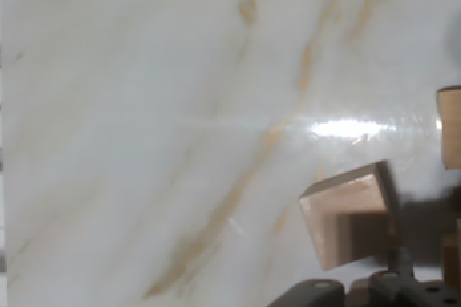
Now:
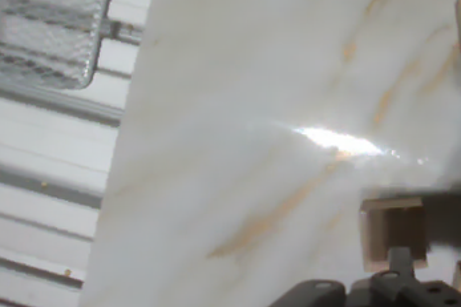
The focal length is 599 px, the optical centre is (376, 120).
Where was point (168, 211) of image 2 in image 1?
[84, 255]
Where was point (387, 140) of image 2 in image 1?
[321, 105]
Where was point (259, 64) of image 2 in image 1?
[146, 52]
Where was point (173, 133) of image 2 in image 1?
[66, 160]
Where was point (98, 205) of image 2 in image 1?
[4, 268]
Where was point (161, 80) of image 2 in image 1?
[36, 100]
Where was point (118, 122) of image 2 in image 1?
[0, 164]
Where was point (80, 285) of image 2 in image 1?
out of view
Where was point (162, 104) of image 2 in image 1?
[44, 129]
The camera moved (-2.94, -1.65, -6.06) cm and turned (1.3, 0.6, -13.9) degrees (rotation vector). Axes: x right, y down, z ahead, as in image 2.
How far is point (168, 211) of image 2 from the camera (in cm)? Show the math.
In image 1: (84, 255)
Lens distortion: small
Corrected for the turn = (84, 255) rotated by (-1.3, -0.6, 13.9) degrees = (49, 194)
Disparity in x = 49 − 168 = -119 px
Pixels from centre = 49 − 376 = -327 px
Depth = (focal length × move right − pixels from centre × move ahead) ÷ disparity = (599 × (-2.94) − (-327) × (-6.06)) ÷ (-119) = (-1761.06 − 1981.62) ÷ (-119) = -3742.68 ÷ (-119) = 31.5 cm
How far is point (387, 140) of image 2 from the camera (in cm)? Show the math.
In image 1: (321, 105)
Lens distortion: small
Corrected for the turn = (321, 105) rotated by (-1.3, -0.6, 13.9) degrees = (318, 105)
Disparity in x = 318 − 387 = -69 px
Pixels from centre = 318 − 376 = -58 px
Depth = (focal length × move right − pixels from centre × move ahead) ÷ disparity = (599 × (-2.94) − (-58) × (-6.06)) ÷ (-69) = (-1761.06 − 351.48) ÷ (-69) = -2112.54 ÷ (-69) = 30.6 cm
